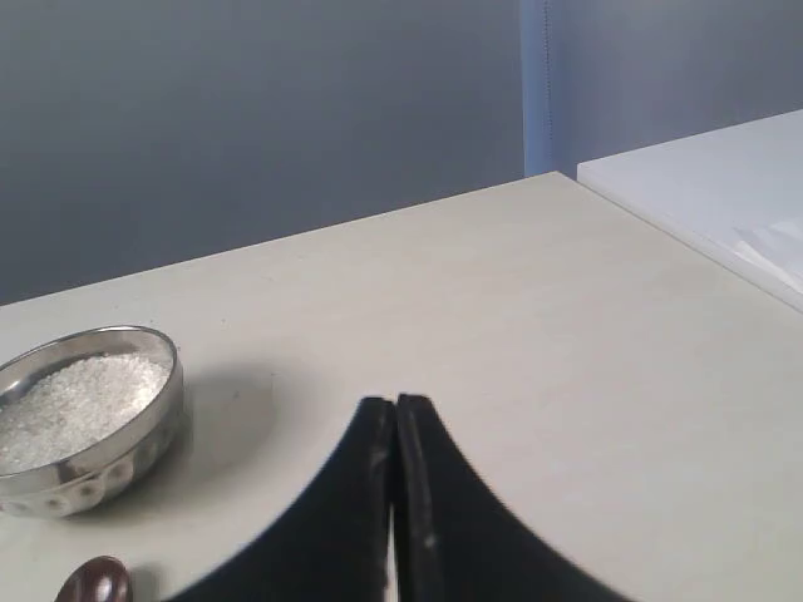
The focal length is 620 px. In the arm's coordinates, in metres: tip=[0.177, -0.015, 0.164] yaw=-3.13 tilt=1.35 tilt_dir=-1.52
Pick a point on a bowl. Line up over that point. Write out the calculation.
Bowl: at (88, 420)
Going straight down, the gripper lands: below the picture
Offset right in the picture ≈ -0.225 m
Offset up in the picture ≈ 0.200 m
Picture right, in the arm's axes = (cos(yaw), sin(yaw)) = (cos(-3.13), sin(-3.13)) = (-1.000, -0.012)
Picture up, in the arm's axes = (-sin(yaw), cos(yaw)) = (0.012, -1.000)
Move = offset right · picture right + offset up · picture up = -0.225 · (-1.000, -0.012) + 0.200 · (0.012, -1.000) = (0.227, -0.197) m
New position = tip + move = (0.177, -0.015) + (0.227, -0.197) = (0.404, -0.212) m
Length of the move = √(0.227² + (-0.197)²) = 0.301 m
Lined up to begin with (within 0.02 m)? 0.301 ≥ 0.02, so no
